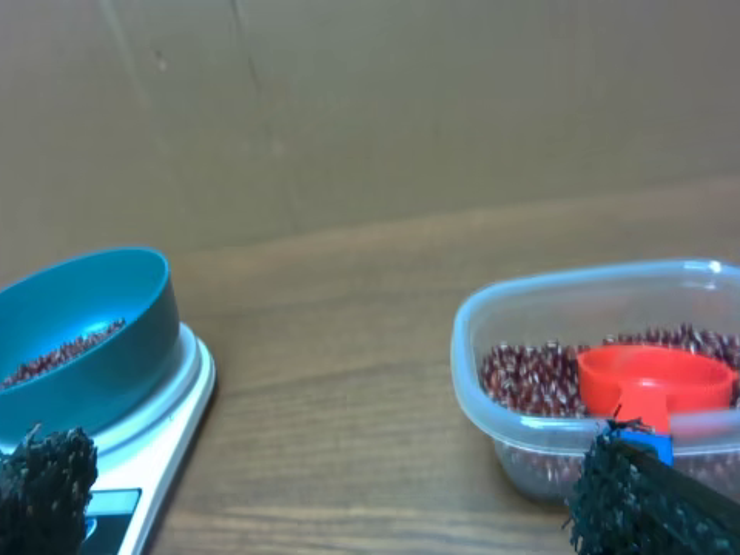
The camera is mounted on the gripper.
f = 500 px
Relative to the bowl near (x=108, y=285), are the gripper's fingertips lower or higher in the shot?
Lower
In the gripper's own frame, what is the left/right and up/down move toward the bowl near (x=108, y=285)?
Left by 19 centimetres, then down by 11 centimetres
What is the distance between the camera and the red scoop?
23 centimetres
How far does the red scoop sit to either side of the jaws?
Right by 16 centimetres
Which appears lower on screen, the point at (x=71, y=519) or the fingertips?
The point at (x=71, y=519)
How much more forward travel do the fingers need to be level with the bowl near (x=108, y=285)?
30 centimetres
